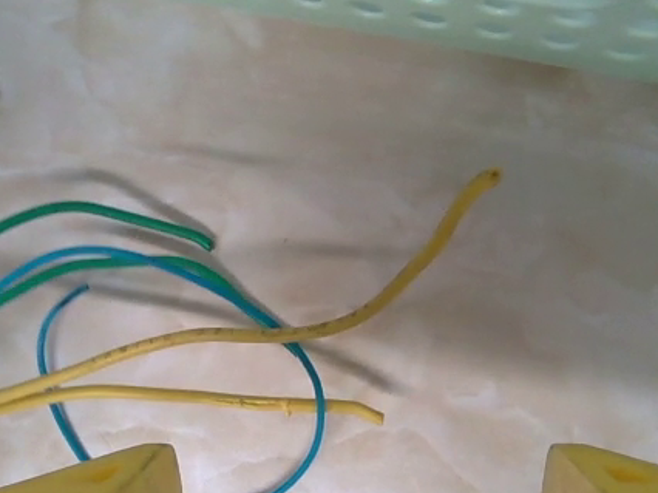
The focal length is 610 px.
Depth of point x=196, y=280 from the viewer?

17 centimeters

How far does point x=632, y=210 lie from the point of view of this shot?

15 centimeters

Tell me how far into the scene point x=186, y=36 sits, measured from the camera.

17 centimeters

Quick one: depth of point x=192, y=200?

17 centimeters

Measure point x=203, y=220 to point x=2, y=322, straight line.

7 centimeters

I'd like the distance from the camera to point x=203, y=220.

17 centimeters

